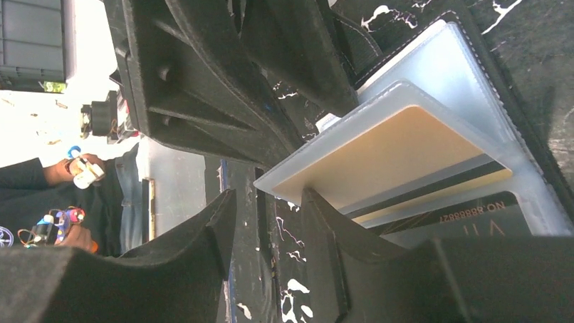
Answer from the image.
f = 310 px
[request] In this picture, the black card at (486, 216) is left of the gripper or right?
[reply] Right
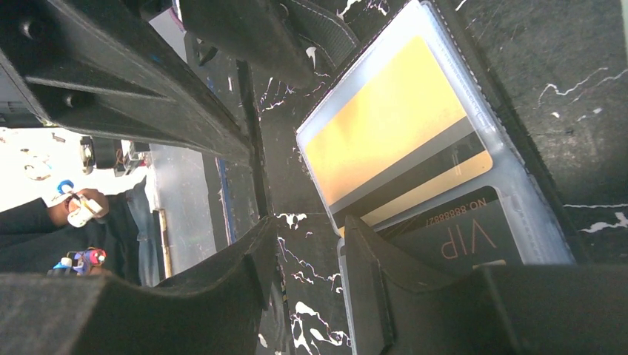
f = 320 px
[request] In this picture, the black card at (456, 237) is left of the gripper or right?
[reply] Right
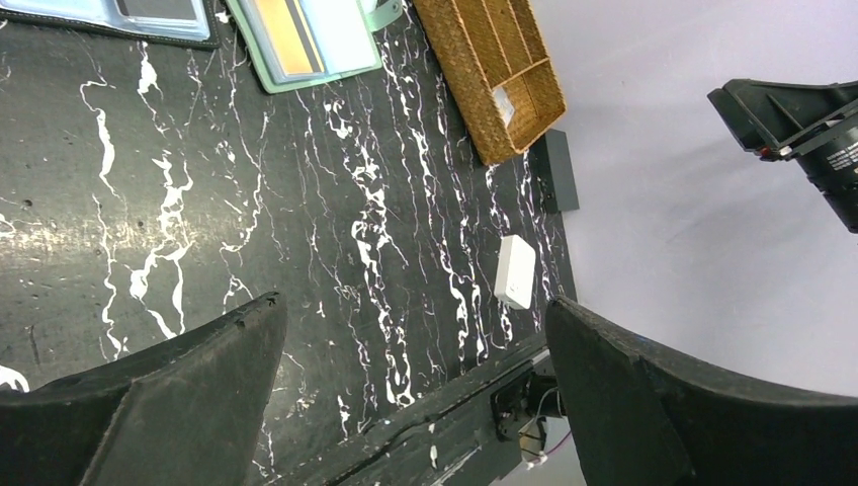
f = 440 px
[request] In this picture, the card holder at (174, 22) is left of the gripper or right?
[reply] Left
